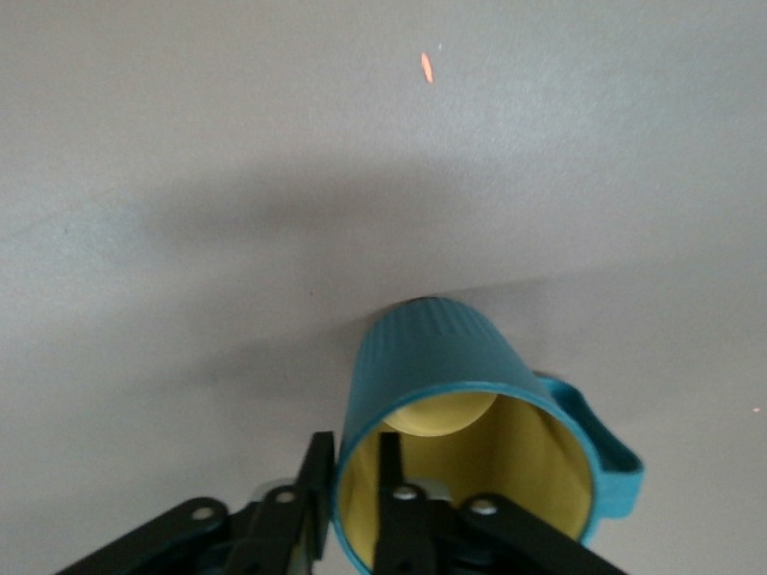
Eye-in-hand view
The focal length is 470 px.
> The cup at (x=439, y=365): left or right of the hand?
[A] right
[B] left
A
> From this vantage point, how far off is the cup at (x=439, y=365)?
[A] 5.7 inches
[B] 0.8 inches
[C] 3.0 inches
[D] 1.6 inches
A
